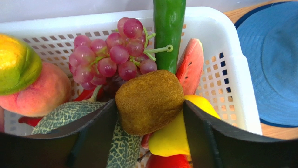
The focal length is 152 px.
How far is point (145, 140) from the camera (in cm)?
17.2
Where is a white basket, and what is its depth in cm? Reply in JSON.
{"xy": [223, 38], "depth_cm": 16.9}
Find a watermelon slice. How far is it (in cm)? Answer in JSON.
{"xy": [190, 66], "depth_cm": 18.0}
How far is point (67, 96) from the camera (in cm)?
21.8
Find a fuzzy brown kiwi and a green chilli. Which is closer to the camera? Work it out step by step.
Fuzzy brown kiwi: pixel (149, 101), depth ~ 11.7 cm
Green chilli: pixel (169, 31), depth ~ 14.7 cm
Comparison: 11.7 < 14.7
Closer: fuzzy brown kiwi
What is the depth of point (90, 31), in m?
0.18
